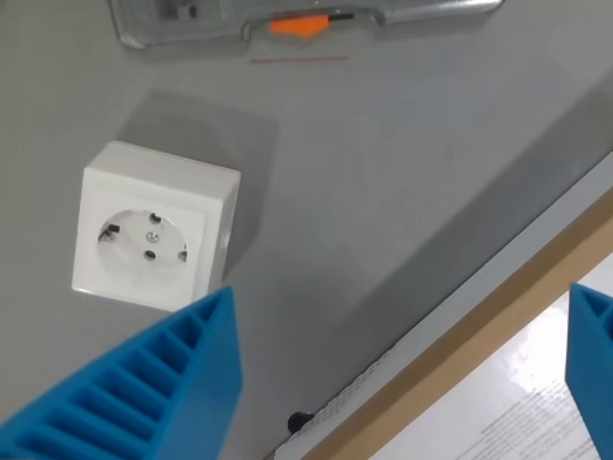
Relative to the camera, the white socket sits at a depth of 389 mm.
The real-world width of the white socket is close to 67 mm.
